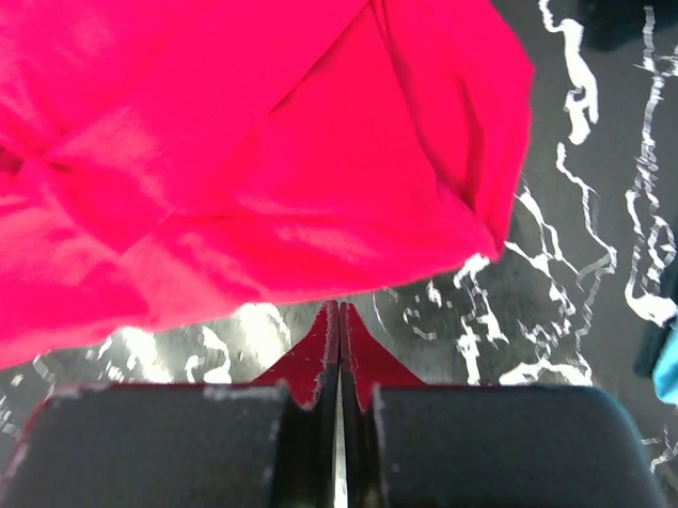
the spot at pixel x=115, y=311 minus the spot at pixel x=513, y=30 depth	3.2 cm
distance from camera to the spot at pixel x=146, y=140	17.4 cm
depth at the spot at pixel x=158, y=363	24.0 cm
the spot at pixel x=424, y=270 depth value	20.4 cm
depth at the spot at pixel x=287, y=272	20.0 cm
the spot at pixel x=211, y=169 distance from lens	18.2 cm
